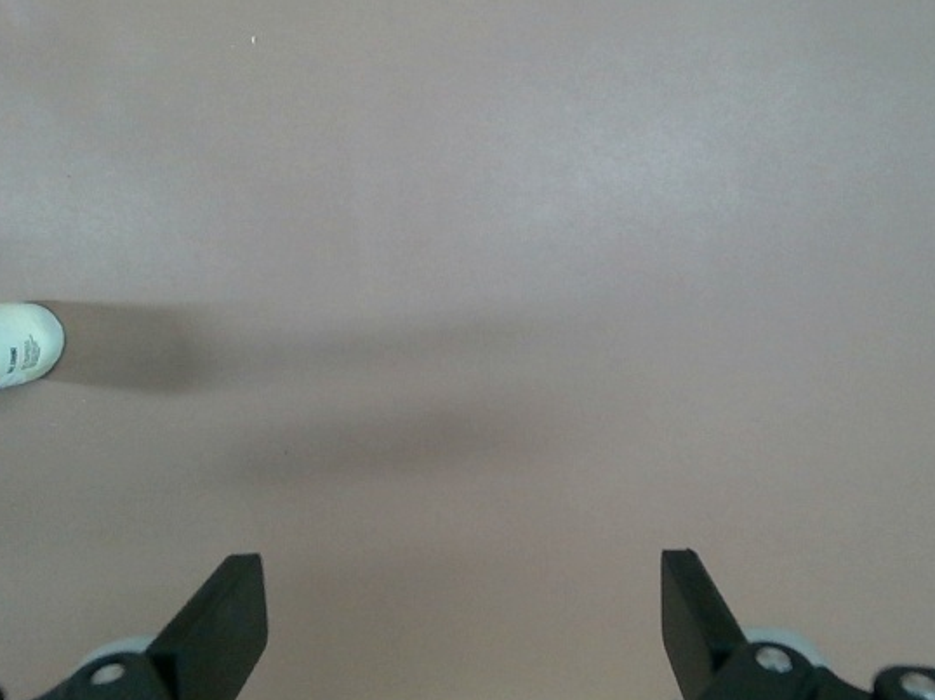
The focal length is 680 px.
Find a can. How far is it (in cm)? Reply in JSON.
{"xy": [4, 346], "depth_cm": 53.2}
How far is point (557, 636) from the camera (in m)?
0.64
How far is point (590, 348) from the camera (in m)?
0.60
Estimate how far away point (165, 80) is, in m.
0.59
